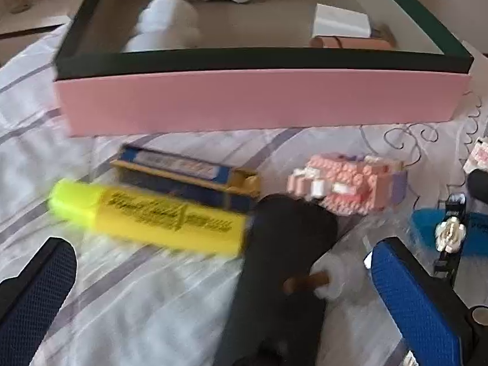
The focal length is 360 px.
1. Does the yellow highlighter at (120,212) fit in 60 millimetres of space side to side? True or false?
true
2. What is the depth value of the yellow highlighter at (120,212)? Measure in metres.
0.167
